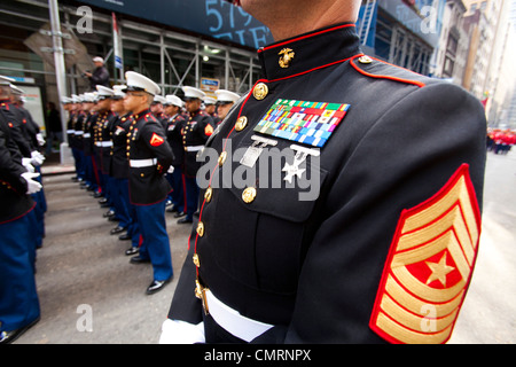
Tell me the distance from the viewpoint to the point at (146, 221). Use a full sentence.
Seen from the camera, the point at (146, 221) lies at a depth of 8.7 ft.
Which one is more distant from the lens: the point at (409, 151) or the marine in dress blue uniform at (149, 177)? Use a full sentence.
Of the point at (409, 151) and the marine in dress blue uniform at (149, 177), the one farther from the camera is the marine in dress blue uniform at (149, 177).
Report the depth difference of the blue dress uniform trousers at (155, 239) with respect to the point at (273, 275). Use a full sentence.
Behind the point at (273, 275), at a greater camera distance, sits the blue dress uniform trousers at (155, 239), by 5.9 ft.
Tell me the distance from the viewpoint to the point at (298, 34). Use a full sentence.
The camera sees the point at (298, 34) at a depth of 3.0 ft.
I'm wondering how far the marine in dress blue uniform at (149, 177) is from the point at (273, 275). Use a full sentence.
Taking depth into account, the point at (273, 275) and the marine in dress blue uniform at (149, 177) are 6.9 ft apart.
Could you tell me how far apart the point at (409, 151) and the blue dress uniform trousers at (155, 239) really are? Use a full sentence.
Going straight from the point at (409, 151) to the blue dress uniform trousers at (155, 239) covers 7.7 ft.
